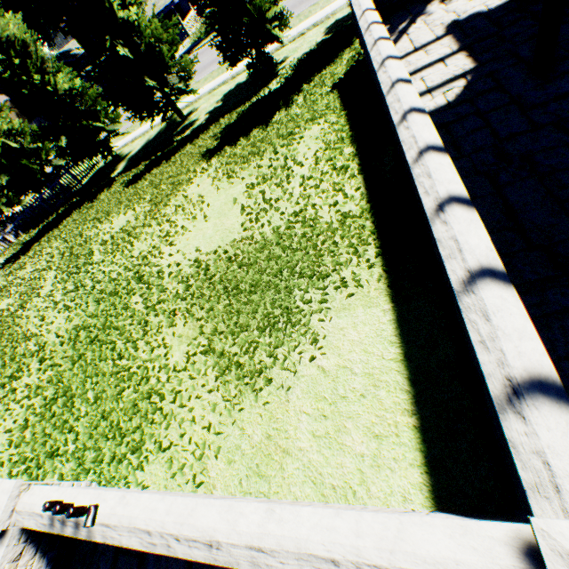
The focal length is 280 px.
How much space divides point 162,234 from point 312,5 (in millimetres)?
16511

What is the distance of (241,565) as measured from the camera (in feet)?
6.23

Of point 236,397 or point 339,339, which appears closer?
point 339,339

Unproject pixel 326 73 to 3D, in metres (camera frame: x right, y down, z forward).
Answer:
(1.31, -6.53, 8.80)

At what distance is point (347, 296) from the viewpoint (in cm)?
352

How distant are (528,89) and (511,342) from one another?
4.06 meters

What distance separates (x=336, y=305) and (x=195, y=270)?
3.06 meters

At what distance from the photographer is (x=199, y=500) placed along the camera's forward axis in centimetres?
225

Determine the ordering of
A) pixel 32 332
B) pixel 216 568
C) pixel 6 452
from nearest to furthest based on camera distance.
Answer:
pixel 216 568 → pixel 6 452 → pixel 32 332

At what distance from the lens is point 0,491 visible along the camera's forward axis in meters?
3.07

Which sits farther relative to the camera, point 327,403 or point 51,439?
point 51,439

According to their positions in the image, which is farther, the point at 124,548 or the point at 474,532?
the point at 124,548

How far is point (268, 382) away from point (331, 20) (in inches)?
656

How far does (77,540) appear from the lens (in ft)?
11.5

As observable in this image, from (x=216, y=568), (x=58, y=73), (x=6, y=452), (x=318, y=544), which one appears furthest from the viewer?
(x=58, y=73)

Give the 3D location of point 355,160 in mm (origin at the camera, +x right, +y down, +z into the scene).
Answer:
(1250, -2193, 5031)

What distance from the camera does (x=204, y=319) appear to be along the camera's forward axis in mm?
4582

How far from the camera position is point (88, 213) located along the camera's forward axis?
1182cm

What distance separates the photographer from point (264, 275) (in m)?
4.44

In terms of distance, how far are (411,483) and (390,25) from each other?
29.4ft

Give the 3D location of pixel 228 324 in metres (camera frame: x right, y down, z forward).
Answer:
(-0.82, 0.59, 4.14)

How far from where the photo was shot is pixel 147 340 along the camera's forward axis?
495 centimetres

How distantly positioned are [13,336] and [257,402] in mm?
8342
